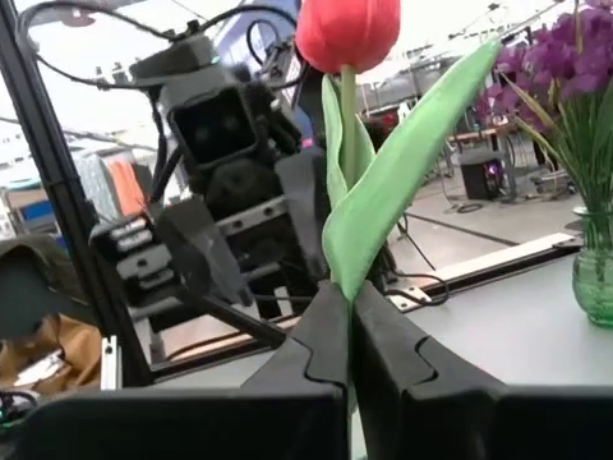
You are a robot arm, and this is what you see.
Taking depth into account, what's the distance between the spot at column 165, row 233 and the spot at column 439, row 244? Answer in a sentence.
The vector from the spot at column 165, row 233 to the spot at column 439, row 244 has a length of 144.1 inches.

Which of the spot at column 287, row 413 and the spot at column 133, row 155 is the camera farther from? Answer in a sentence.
Measured from the camera, the farther of the spot at column 287, row 413 and the spot at column 133, row 155 is the spot at column 133, row 155.

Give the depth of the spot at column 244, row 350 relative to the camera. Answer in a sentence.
In this image, the depth of the spot at column 244, row 350 is roughly 24.9 inches.

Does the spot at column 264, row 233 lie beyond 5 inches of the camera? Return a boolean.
true

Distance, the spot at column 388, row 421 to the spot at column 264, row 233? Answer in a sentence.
distance from the spot at column 388, row 421 to the spot at column 264, row 233 is roughly 7.8 inches

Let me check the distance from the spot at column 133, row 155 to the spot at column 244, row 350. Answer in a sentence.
The spot at column 133, row 155 and the spot at column 244, row 350 sit about 167.5 inches from each other.

